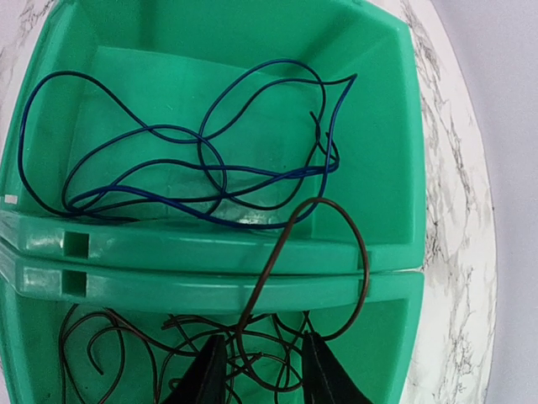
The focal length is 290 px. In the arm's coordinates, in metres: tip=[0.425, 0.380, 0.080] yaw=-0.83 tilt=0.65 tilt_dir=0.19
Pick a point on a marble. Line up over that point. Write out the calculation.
Marble: pixel (450, 364)
Going straight down, the gripper lands at: (221, 304)
Error right in the image ≈ 0.246 m
Error up in the image ≈ -0.115 m
Image right, in the arm's axes = (cos(yaw), sin(yaw)) = (cos(-0.83), sin(-0.83)) = (0.675, -0.738)
Image up, in the arm's axes = (-sin(yaw), cos(yaw)) = (0.738, 0.675)
Move = error right × image right + error up × image up = 0.246 × (0.675, -0.738) + (-0.115) × (0.738, 0.675) = (0.081, -0.259) m
New position = tip + move = (0.425, 0.380) + (0.081, -0.259) = (0.506, 0.121) m
Length of the move = √(0.081² + (-0.259)²) = 0.271 m
Already lined up (within 0.02 m)? 0.271 ≥ 0.02, so no
